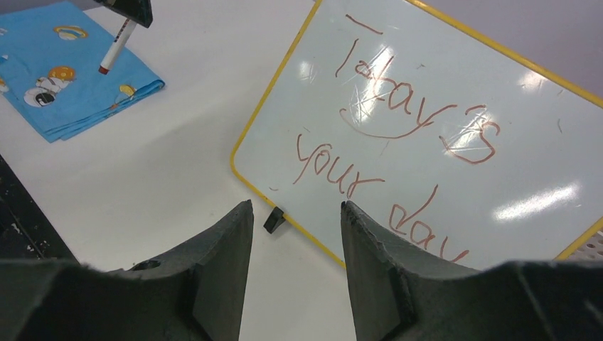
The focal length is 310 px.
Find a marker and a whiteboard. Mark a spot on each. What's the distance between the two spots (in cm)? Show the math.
Marker: at (124, 33), depth ≈ 32.7 cm
Whiteboard: at (411, 123), depth ≈ 31.6 cm
Difference across the image ≈ 31.9 cm
Depth difference = 32.7 − 31.6 = 1.1 cm
Total distance = √(difference across the image² + depth difference²) = √(31.9² + 1.1²) = 31.9 cm
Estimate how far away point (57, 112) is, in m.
0.434
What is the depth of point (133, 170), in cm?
41.2
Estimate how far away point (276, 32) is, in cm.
65.8
